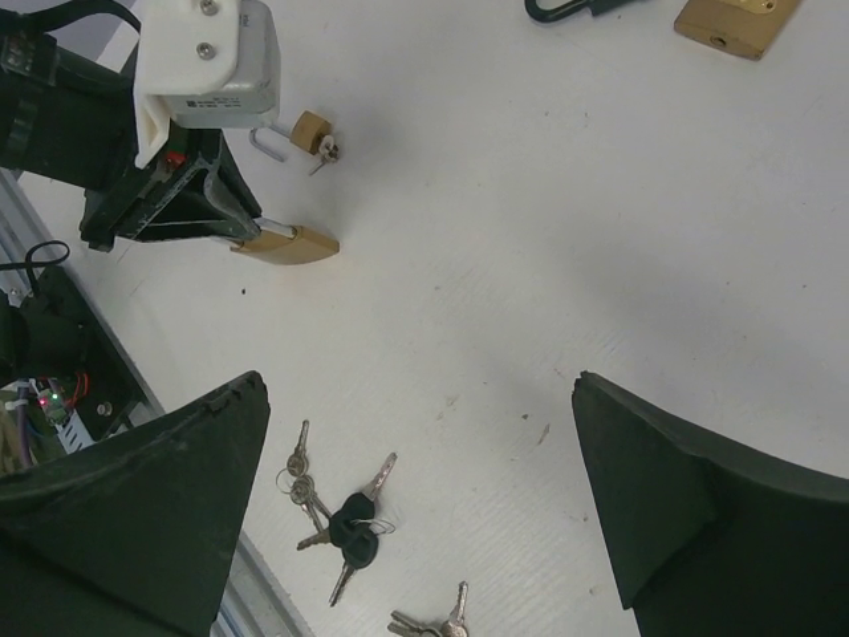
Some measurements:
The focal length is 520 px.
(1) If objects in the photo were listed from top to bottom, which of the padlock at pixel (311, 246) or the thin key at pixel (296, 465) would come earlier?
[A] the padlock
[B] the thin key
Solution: [A]
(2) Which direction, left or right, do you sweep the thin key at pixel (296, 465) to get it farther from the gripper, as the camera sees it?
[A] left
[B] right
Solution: [A]
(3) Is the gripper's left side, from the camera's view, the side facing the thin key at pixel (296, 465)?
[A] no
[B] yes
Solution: [B]
